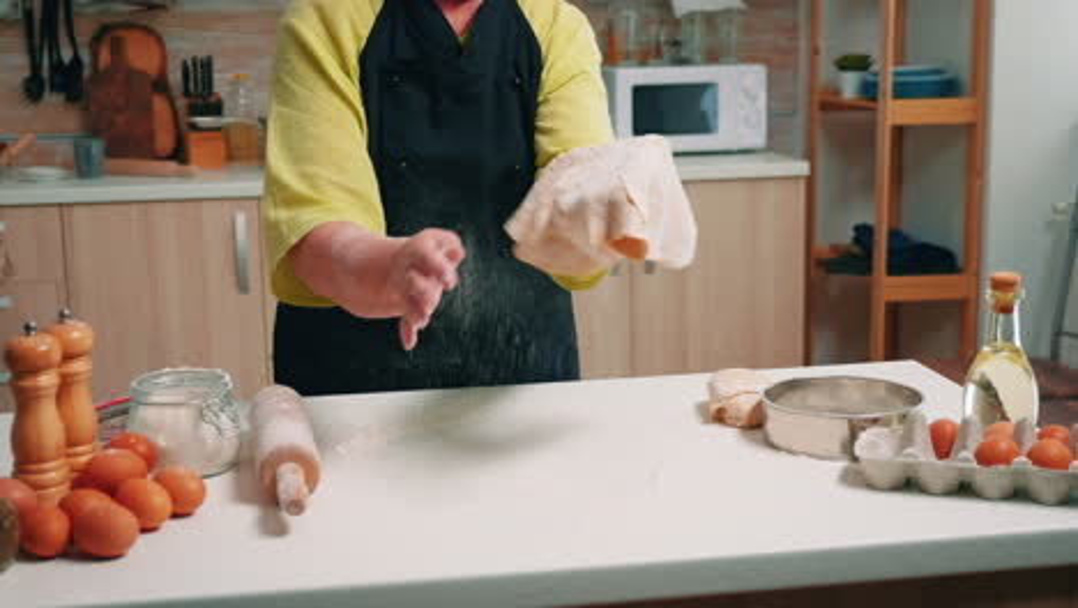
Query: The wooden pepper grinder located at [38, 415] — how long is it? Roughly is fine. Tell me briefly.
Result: I'd put the wooden pepper grinder located at [38, 415] at 0.2 metres.
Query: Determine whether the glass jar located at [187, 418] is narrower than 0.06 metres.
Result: no
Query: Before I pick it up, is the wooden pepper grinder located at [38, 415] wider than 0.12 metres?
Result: no
